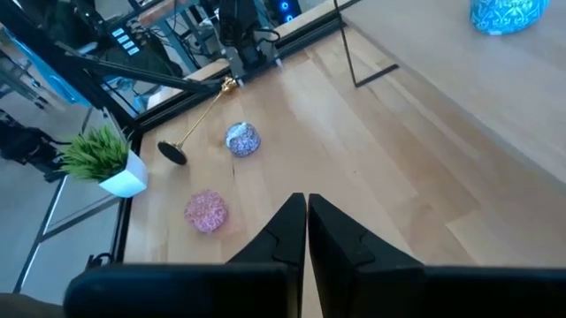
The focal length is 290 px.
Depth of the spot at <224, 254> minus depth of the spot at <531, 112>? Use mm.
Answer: 201 mm more distance.
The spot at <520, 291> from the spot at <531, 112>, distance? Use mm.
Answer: Close to 247 mm.
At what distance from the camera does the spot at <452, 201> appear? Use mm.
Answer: 341 mm.
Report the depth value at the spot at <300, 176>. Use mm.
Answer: 456 mm.
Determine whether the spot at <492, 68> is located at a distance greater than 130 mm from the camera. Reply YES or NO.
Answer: YES
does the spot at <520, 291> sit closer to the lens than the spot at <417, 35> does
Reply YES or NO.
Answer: YES
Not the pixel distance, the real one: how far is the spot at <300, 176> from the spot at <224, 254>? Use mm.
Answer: They're about 164 mm apart.
